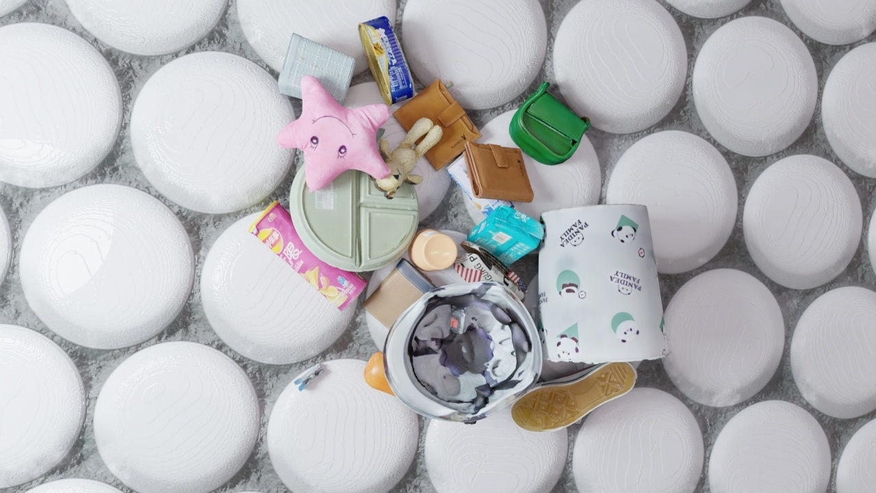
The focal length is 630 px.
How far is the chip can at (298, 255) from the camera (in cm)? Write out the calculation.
Edges: (261, 214), (355, 300)
Real span across the view: about 21.8 cm
Span in pixels = sqrt((355 - 261)^2 + (300 - 214)^2) = 127 px
Depth = focal length * real span / span in pixels = 630 * 21.8 / 127 = 108.1 cm
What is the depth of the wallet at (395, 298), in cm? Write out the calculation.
Edges: (419, 269), (376, 319)
Real span across the view: about 11.7 cm
Span in pixels = sqrt((419 - 376)^2 + (319 - 269)^2) = 66 px
Depth = focal length * real span / span in pixels = 630 * 11.7 / 66 = 111.7 cm
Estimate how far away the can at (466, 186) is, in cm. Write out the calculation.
Edges: (460, 155), (512, 207)
Real span across the view: about 13.2 cm
Span in pixels = sqrt((512 - 460)^2 + (207 - 155)^2) = 74 px
Depth = focal length * real span / span in pixels = 630 * 13.2 / 74 = 112.4 cm
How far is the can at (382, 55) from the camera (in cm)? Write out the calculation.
Edges: (372, 19), (401, 100)
Real span across the view: about 15.0 cm
Span in pixels = sqrt((401 - 372)^2 + (100 - 19)^2) = 86 px
Depth = focal length * real span / span in pixels = 630 * 15.0 / 86 = 109.9 cm
